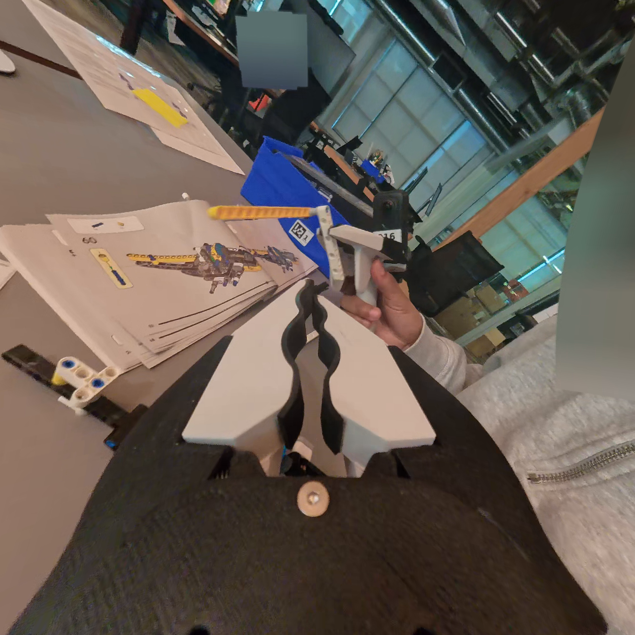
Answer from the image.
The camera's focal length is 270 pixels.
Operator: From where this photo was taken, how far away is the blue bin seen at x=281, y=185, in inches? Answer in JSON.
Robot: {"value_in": 17.9}
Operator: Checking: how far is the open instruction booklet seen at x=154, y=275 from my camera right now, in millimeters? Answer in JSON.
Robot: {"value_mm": 239}
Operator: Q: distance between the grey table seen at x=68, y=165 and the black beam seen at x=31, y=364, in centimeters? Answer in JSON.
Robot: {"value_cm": 22.7}
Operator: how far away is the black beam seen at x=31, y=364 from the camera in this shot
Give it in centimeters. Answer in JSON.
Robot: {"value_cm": 13.7}
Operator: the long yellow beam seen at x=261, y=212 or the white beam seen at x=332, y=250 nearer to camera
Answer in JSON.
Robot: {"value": "long yellow beam"}
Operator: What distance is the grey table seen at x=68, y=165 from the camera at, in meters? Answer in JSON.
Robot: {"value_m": 0.255}
